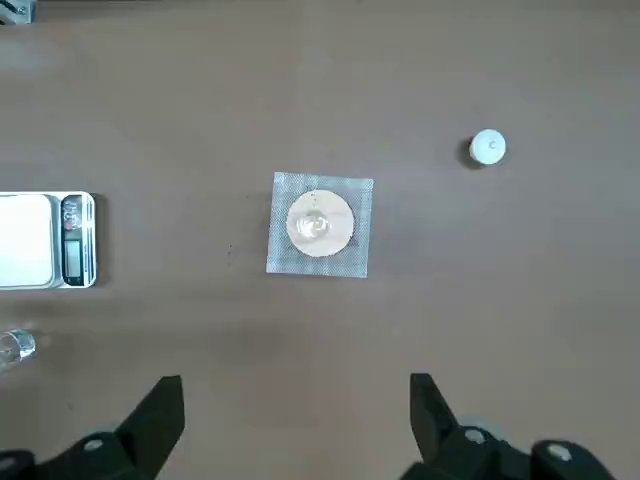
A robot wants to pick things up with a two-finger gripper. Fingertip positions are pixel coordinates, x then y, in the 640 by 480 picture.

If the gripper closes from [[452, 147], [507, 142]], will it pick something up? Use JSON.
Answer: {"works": true}

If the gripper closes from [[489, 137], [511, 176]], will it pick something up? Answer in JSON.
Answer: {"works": false, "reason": "finger_hits_object"}

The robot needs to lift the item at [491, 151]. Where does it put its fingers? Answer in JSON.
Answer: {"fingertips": [[470, 130], [490, 171]]}

